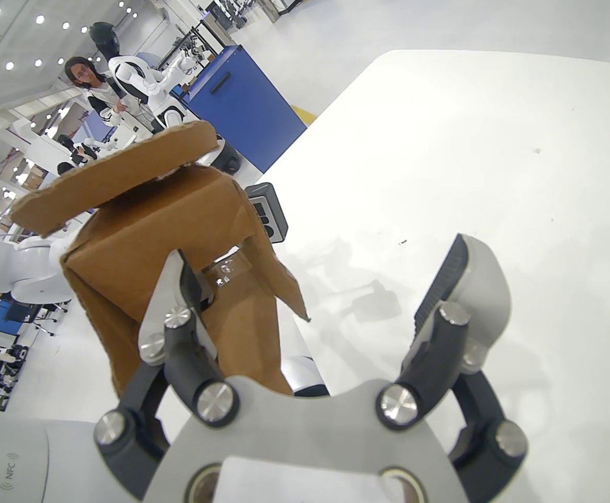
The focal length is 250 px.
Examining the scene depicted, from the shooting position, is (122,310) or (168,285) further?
(122,310)

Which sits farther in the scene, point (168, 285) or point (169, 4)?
point (169, 4)

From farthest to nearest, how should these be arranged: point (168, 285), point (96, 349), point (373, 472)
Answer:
point (96, 349)
point (168, 285)
point (373, 472)

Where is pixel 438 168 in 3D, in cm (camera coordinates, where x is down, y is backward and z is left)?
(-13.1, -38.1, -21.4)

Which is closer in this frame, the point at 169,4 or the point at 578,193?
the point at 578,193

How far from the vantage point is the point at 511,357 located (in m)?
0.242

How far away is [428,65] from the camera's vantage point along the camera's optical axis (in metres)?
0.505

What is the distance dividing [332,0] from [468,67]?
457.0cm

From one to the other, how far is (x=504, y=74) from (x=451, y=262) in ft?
1.679

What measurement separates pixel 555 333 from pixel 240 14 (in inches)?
260.74

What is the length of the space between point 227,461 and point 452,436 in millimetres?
286

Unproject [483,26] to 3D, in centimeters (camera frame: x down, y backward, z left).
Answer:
(-141.7, -137.4, -113.5)

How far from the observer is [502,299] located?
0.245 ft

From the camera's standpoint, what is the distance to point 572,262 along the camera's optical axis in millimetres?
241

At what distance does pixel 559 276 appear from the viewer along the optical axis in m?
0.244

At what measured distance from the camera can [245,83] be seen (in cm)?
123.9

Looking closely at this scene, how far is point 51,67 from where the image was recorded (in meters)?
4.306

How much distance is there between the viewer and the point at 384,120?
50.7 centimetres

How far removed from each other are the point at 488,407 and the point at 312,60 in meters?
3.425

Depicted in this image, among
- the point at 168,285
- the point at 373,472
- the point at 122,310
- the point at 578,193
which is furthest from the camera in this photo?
the point at 578,193

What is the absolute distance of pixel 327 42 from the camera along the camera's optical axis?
8.818 ft

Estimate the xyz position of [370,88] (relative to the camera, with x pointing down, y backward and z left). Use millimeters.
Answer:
(-411, -592, -170)

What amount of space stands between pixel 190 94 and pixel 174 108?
1227mm
